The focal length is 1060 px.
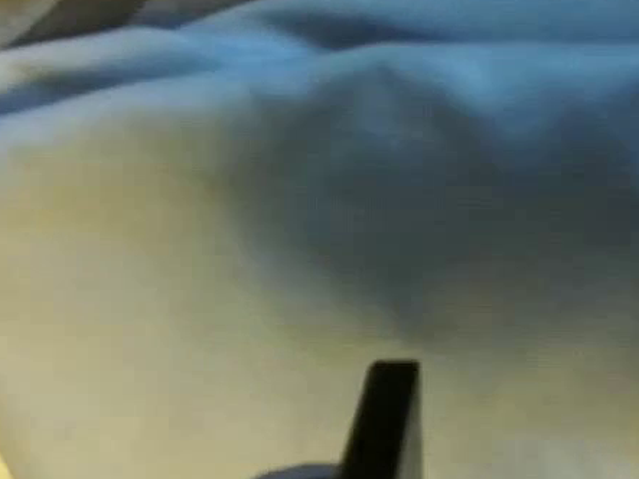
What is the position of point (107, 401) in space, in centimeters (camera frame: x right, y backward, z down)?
(-3.8, -20.3, 3.0)

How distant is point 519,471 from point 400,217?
5.1 centimetres

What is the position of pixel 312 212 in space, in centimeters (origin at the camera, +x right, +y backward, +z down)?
(-0.1, -16.9, -0.4)

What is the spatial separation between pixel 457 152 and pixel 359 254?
28mm

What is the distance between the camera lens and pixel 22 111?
0.184 meters

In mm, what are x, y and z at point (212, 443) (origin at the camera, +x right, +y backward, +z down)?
(-19, -203, 38)

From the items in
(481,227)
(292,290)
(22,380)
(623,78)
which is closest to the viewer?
(623,78)

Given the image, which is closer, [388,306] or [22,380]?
[388,306]

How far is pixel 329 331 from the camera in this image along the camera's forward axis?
0.181 m

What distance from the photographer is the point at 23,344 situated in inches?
7.83

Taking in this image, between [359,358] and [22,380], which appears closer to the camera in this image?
[359,358]

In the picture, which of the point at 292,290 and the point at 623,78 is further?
the point at 292,290

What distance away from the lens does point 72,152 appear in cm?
17.7

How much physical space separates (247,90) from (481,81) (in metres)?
0.036

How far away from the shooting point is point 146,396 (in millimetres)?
201

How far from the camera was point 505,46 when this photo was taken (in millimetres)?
148

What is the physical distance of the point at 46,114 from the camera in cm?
17.7

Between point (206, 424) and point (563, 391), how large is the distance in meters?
0.070

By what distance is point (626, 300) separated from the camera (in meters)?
0.150

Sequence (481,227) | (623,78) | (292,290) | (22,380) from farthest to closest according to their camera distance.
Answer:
(22,380)
(292,290)
(481,227)
(623,78)

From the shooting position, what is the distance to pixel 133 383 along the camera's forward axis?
0.655 ft

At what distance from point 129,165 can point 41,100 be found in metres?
0.020

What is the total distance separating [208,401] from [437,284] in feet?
0.181
